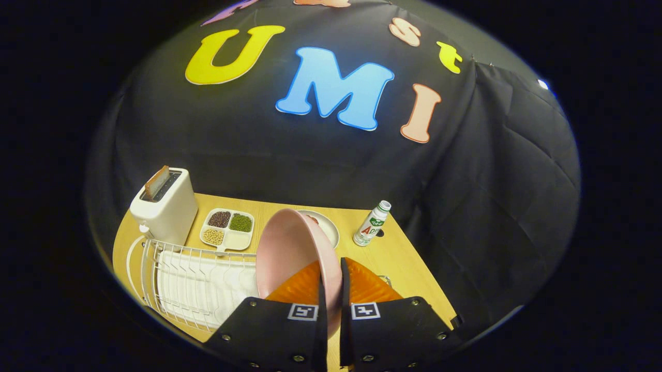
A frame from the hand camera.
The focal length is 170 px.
1. Do you think the spot at pixel (388, 239) or the spot at pixel (393, 191) is closer to the camera?
The spot at pixel (388, 239)
2. Which is the closer of the two, the bottle or the spot at pixel (356, 294)? Not visible? Then just say "missing".
The spot at pixel (356, 294)
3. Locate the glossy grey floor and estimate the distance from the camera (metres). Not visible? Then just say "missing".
missing
4. Looking at this photo, what's the depth of the spot at pixel (303, 275)?
About 0.106 meters
